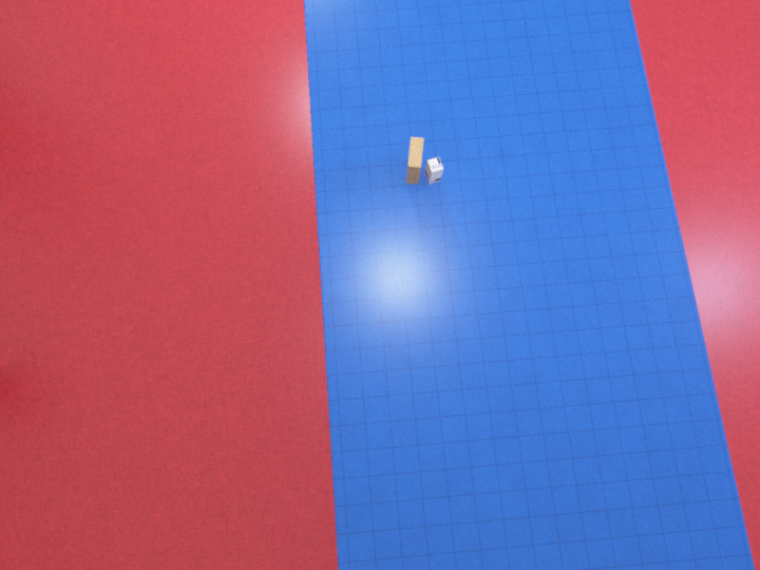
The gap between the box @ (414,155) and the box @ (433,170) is 0.011 m.
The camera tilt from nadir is 13°.
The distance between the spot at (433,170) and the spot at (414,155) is 0.047 m.
